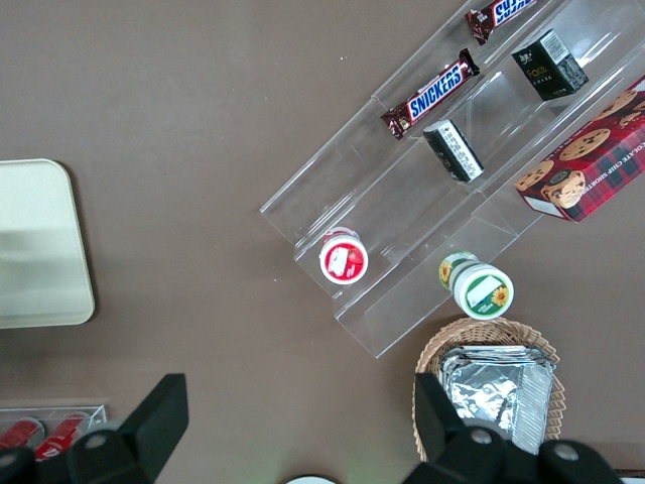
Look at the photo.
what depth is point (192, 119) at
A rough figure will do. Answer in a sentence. In this image, the depth of point (192, 119) is roughly 57 cm.
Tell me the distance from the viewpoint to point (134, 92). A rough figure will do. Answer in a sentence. Point (134, 92) appears at a camera distance of 56 cm.
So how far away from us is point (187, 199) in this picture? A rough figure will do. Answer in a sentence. Point (187, 199) appears at a camera distance of 59 cm.
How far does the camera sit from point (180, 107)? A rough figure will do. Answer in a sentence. From the viewpoint of this photo, point (180, 107) is 56 cm away.
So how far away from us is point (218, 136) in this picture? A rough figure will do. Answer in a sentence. In this image, the depth of point (218, 136) is roughly 57 cm.
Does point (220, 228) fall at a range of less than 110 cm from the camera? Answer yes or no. Yes
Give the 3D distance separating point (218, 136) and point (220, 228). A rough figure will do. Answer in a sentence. Going straight from point (218, 136) to point (220, 228) covers 13 cm.
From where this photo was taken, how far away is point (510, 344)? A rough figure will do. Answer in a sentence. The range from the camera to point (510, 344) is 61 cm.
